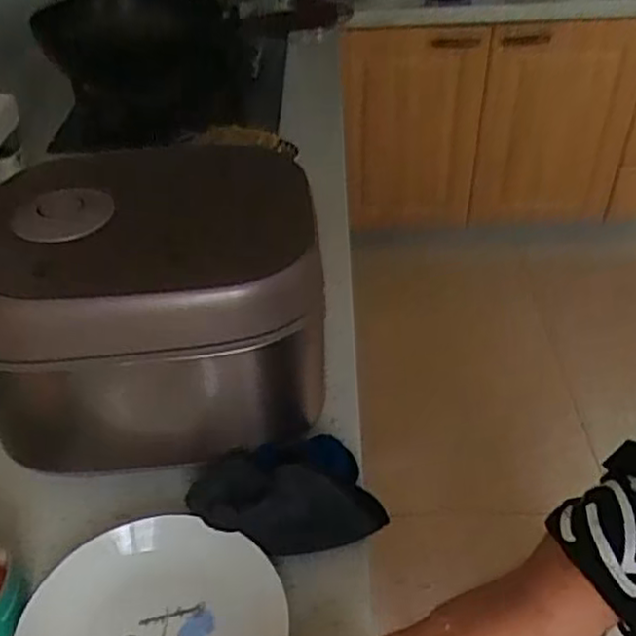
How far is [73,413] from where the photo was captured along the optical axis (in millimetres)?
605

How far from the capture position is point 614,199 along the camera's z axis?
7.236 feet

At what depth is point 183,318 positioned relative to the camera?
503mm

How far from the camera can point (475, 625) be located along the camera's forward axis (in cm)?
32.9

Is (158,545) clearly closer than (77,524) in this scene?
Yes

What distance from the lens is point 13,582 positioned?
512 millimetres

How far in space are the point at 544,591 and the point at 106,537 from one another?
0.352 m

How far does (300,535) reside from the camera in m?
0.540

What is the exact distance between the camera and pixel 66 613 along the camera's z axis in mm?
498

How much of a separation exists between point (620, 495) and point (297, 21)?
3.681 ft

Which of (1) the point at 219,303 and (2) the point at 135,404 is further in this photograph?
(2) the point at 135,404

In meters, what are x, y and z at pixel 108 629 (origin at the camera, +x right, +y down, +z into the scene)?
(-0.161, 0.239, 0.503)

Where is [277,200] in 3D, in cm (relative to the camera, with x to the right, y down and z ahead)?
(-4.4, -12.3, 72.9)

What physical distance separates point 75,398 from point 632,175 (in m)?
2.031

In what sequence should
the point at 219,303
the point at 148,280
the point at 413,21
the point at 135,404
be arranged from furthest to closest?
the point at 413,21 > the point at 148,280 > the point at 135,404 > the point at 219,303

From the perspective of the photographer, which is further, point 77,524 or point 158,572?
point 77,524

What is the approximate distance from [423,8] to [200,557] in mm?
1719

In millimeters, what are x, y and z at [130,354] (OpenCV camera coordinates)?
(-141, 28, 511)

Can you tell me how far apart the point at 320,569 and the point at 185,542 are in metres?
0.114

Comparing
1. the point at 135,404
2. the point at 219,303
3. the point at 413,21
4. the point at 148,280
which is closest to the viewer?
the point at 219,303

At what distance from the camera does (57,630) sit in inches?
19.32

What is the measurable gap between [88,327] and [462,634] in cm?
32.7

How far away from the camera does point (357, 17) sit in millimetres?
1808
